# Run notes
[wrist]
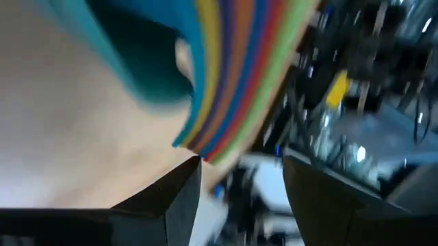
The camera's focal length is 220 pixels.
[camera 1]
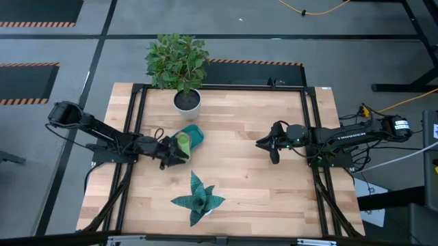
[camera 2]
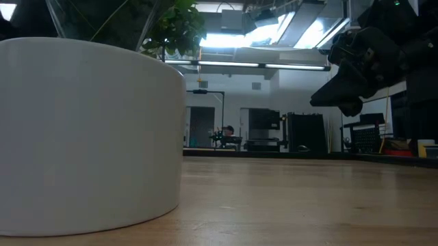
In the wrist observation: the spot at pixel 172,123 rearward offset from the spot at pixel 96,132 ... 10.1 centimeters
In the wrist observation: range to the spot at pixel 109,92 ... 14.8 centimeters
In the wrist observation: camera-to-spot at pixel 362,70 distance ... 39.4 centimeters
